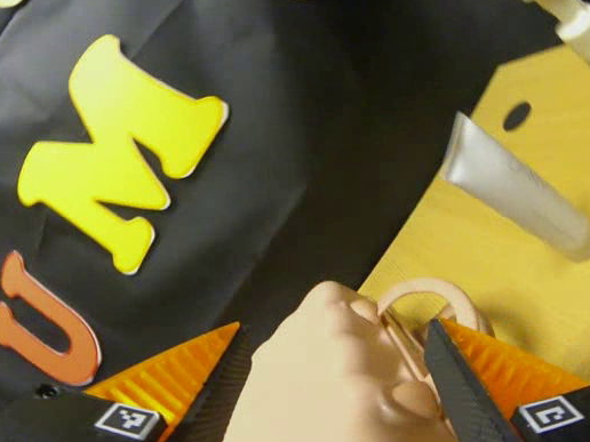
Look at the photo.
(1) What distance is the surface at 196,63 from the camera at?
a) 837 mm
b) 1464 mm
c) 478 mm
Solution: c
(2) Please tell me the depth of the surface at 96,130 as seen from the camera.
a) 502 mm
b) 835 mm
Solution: a
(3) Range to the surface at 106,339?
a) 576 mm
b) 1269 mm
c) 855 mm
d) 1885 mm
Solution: a
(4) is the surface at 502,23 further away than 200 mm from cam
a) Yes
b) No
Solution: a
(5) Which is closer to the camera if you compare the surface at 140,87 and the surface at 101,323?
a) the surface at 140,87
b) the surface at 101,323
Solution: a
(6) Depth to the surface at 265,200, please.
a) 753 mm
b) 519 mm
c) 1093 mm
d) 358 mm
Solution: b
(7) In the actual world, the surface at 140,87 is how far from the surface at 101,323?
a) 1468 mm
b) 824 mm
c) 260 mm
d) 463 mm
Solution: d
